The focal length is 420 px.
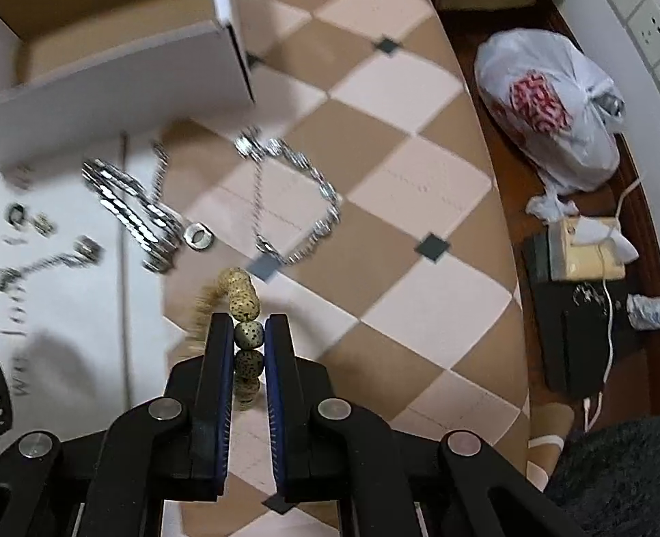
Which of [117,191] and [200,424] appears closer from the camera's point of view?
[200,424]

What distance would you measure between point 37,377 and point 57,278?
0.200 ft

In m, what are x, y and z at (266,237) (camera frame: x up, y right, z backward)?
(0.015, -0.032, -0.209)

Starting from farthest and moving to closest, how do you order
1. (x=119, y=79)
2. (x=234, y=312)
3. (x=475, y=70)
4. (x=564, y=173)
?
(x=475, y=70)
(x=564, y=173)
(x=119, y=79)
(x=234, y=312)

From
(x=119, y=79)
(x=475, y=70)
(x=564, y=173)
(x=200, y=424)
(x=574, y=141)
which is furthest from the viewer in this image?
(x=475, y=70)

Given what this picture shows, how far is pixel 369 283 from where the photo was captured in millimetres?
207

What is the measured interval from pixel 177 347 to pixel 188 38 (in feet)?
0.485

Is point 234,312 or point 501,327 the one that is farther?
point 501,327

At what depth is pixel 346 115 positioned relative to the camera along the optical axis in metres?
0.219

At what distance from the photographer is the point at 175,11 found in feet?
0.742

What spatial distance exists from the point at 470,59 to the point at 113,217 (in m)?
0.725

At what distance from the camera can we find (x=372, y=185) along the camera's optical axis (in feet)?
0.701

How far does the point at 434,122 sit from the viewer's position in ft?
0.719

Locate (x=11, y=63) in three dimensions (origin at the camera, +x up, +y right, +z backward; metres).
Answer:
(0.147, -0.228, -0.214)

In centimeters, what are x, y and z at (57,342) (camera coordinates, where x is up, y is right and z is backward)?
(-4.6, -15.0, -19.8)

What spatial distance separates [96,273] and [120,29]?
16.7 cm

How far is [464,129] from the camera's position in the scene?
219mm

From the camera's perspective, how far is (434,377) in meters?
0.201

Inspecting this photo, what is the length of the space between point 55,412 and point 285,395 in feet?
0.614

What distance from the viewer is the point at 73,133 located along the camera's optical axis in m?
0.200

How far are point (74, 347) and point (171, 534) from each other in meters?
0.118

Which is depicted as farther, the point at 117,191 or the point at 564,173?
the point at 564,173

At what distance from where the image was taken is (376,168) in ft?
0.706
